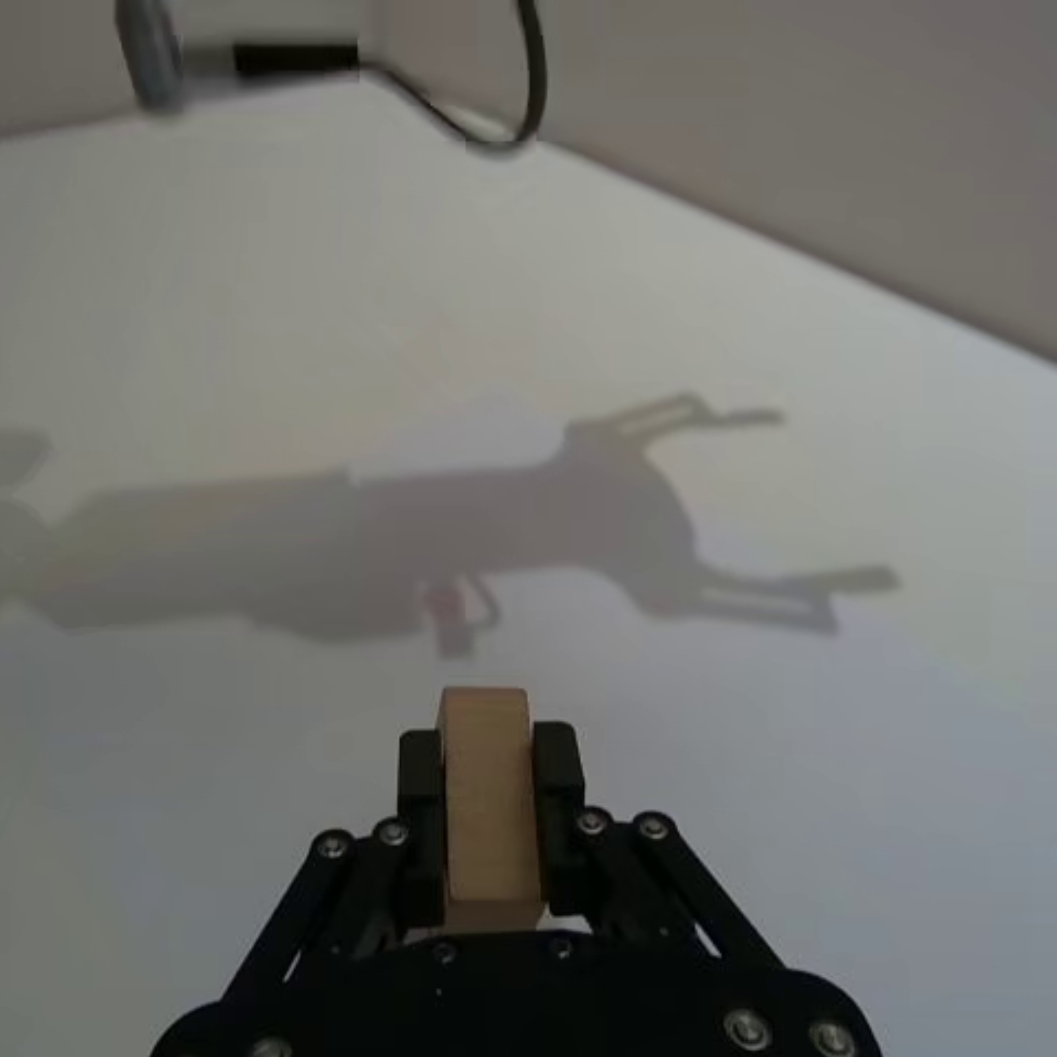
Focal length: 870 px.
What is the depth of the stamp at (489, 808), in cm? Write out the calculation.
Actual span ≈ 1.6 cm
Edge pixels: (446, 810), (532, 807)
Span in the image = √((532 - 446)² + (810 - 807)²) = 86 px
Depth = focal length × actual span / span in the image = 870 × 1.6 / 86 = 16.2 cm
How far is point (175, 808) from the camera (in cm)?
21.7
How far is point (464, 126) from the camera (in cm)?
58.5
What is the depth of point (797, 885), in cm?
20.7
